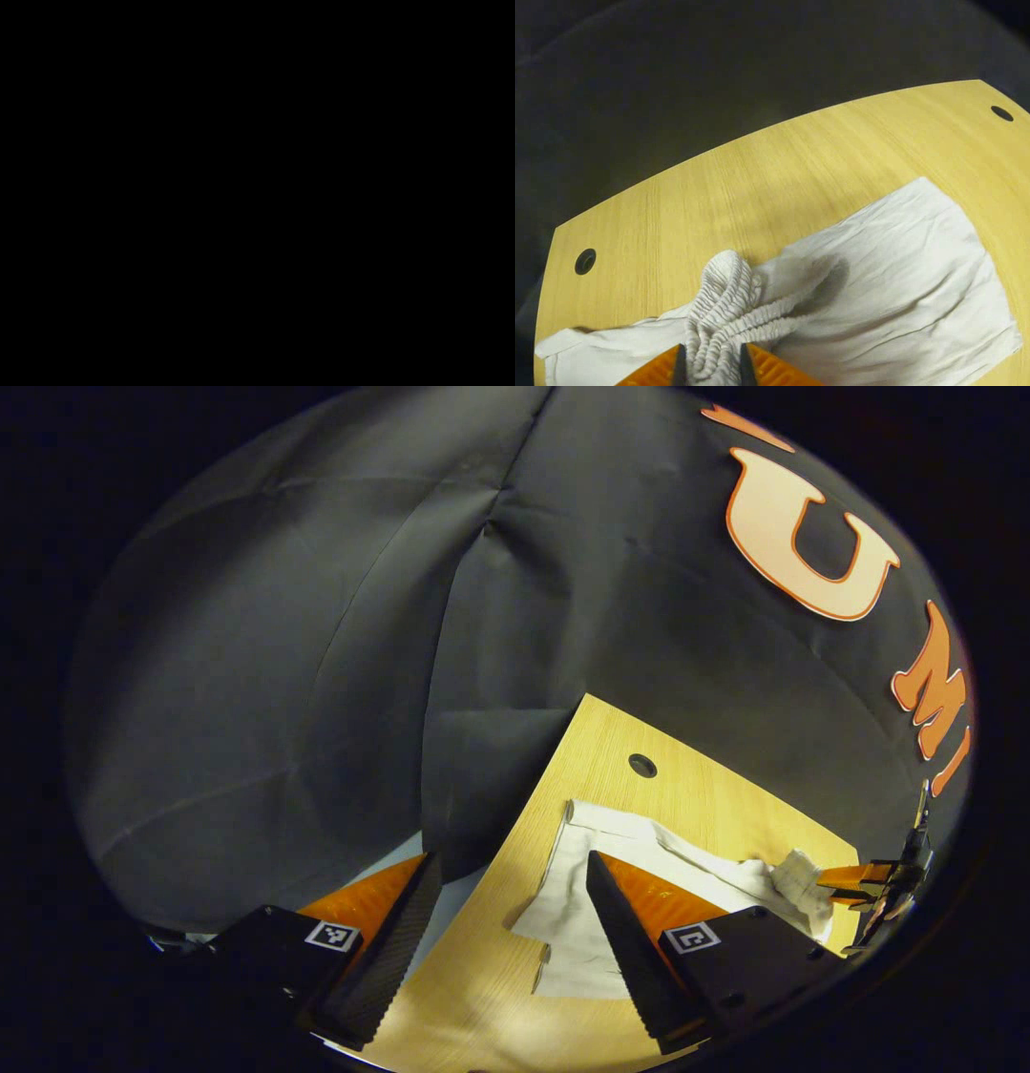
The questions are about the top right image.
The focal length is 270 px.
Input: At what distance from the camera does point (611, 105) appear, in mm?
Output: ~304 mm
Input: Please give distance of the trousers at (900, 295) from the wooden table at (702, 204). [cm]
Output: ~28.2 cm
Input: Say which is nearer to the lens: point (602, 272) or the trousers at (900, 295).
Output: The trousers at (900, 295)
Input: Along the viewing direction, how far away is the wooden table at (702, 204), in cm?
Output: ~36.2 cm
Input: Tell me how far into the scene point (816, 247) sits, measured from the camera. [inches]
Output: ~9.5 in
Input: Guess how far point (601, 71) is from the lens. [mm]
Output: ~262 mm
